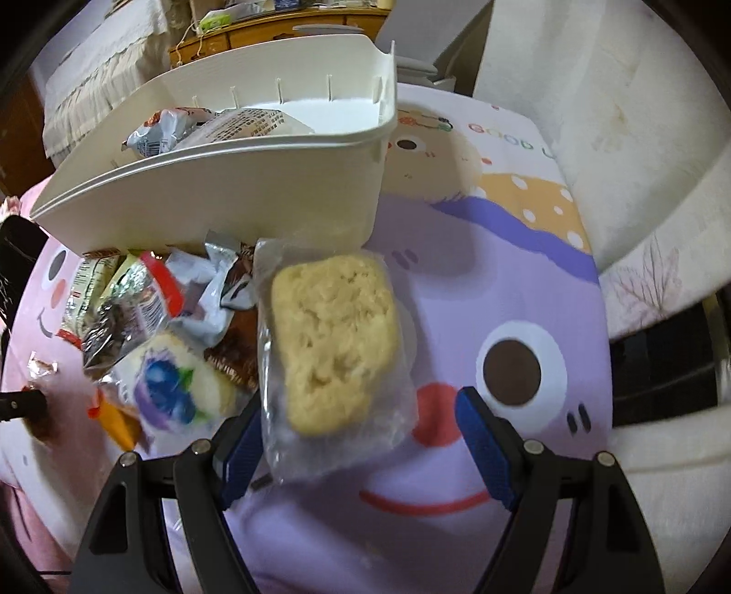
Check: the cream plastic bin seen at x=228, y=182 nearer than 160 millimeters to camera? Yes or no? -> yes
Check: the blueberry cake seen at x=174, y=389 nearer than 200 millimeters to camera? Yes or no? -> yes
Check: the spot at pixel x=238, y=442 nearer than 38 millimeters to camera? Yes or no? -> no
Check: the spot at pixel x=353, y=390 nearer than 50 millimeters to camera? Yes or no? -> no
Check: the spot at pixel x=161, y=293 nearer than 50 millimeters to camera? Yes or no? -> no
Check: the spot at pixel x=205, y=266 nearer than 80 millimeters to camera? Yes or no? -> no
